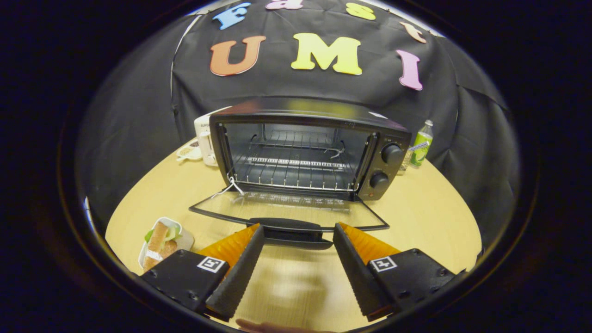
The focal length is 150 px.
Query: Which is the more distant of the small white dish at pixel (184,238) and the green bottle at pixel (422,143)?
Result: the green bottle
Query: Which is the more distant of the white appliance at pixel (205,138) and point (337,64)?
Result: point (337,64)
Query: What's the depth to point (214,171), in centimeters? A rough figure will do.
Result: About 36 centimeters.
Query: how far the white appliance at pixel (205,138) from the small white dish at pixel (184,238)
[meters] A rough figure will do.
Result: Looks like 0.26 meters.
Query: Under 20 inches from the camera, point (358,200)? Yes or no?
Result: yes
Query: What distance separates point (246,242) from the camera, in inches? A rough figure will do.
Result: Roughly 4 inches.
